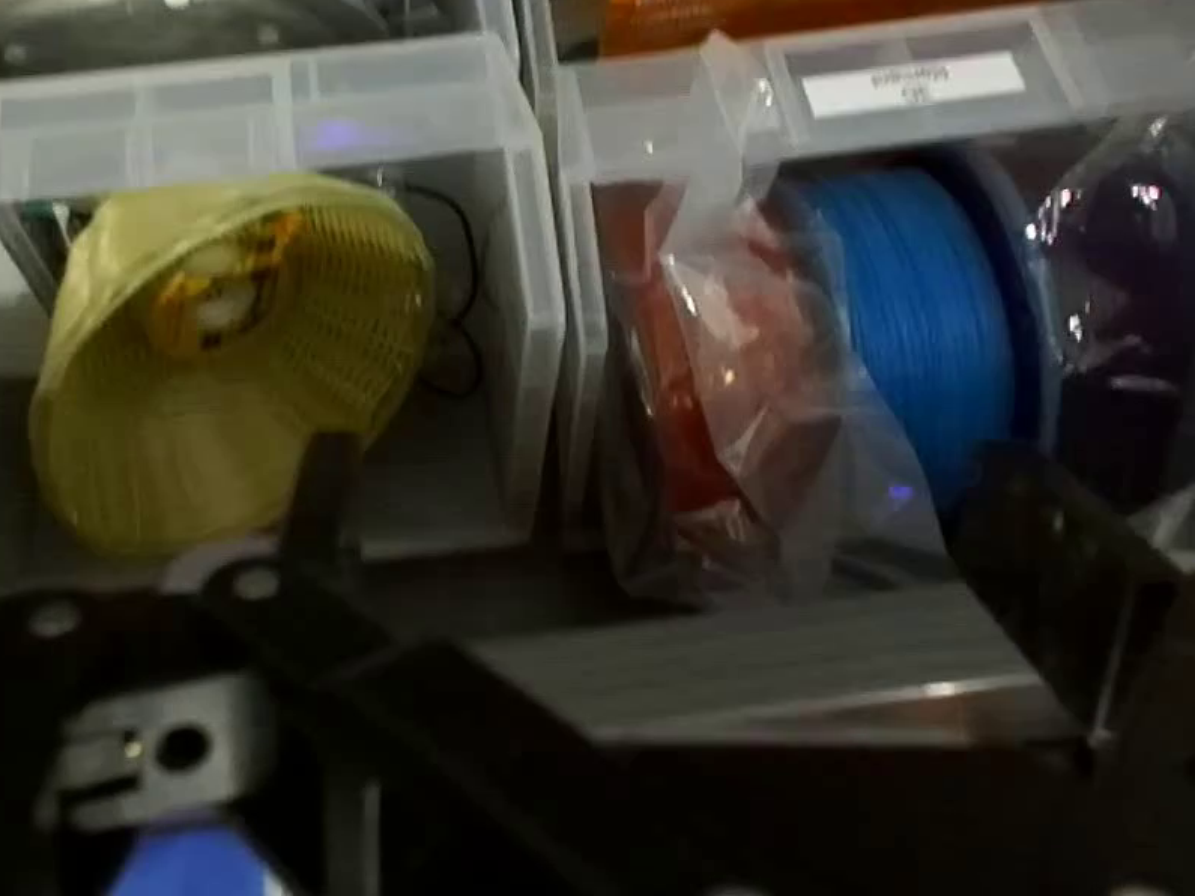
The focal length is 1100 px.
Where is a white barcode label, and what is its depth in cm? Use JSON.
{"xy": [952, 78], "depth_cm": 41.3}
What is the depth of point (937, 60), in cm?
41.6
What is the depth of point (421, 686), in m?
0.091
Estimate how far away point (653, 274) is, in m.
0.409
